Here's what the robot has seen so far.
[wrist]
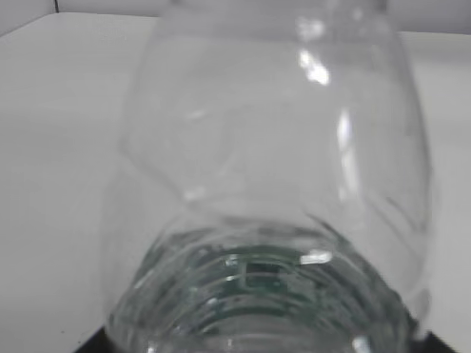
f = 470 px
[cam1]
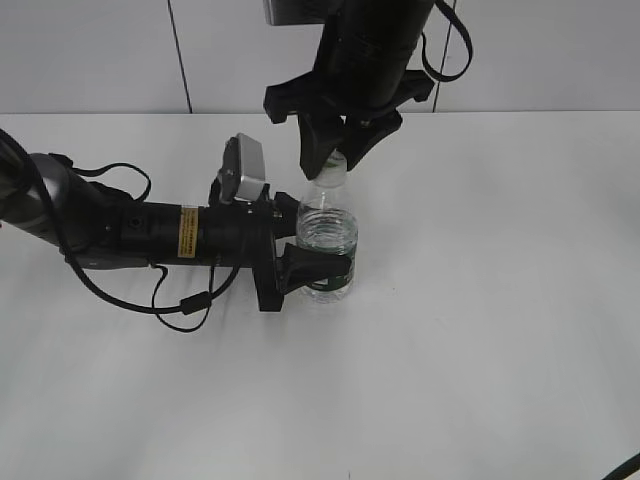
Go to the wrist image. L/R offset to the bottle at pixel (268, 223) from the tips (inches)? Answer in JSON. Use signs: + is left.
{"left_in": -0.3}
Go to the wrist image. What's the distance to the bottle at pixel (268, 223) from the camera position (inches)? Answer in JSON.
{"estimate_in": 11.0}
